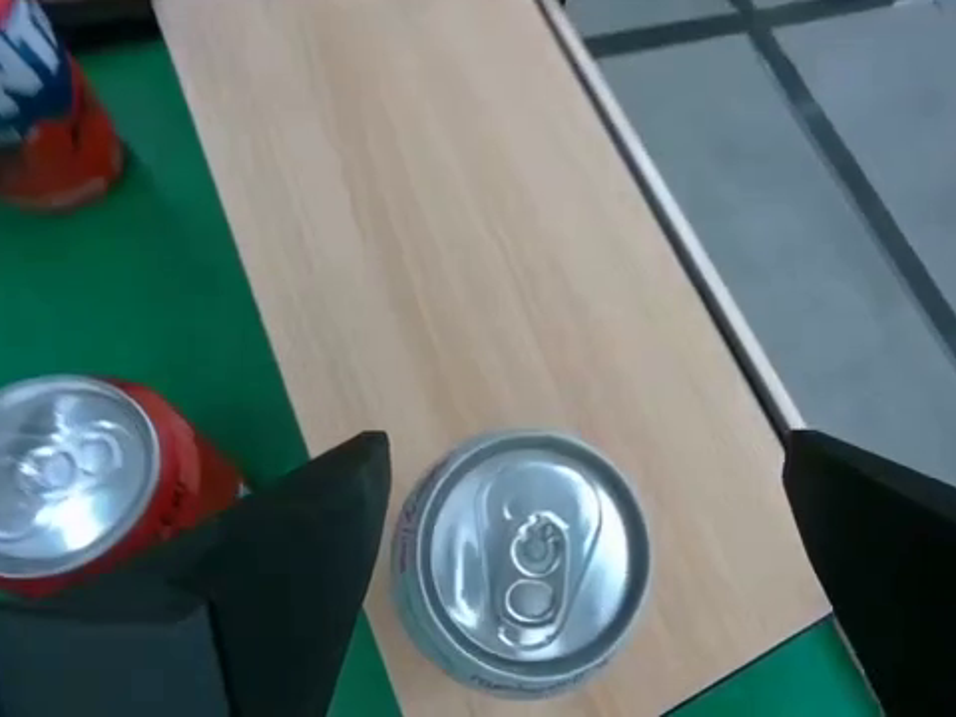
From the middle of the image, which direction, left or right, should a sideways sweep go so that it meets the red Fanta can located at (2, 100) on its way to the border?
a: left
b: right
a
If the red Fanta can located at (2, 100) got shoved away from the silver can located at (520, 546), would it move to the right from the camera's view?
a: yes
b: no
b
Suppose the silver can located at (520, 546) and the red Fanta can located at (2, 100) were shifted, keeping their distances from the camera, so it looked straight through both. Which would be in front, the red Fanta can located at (2, 100) or the silver can located at (520, 546)?
a: the red Fanta can
b: the silver can
b
Compared with the red Fanta can located at (2, 100), does the silver can located at (520, 546) need the focus ring turned more toward infinity?
a: yes
b: no
b
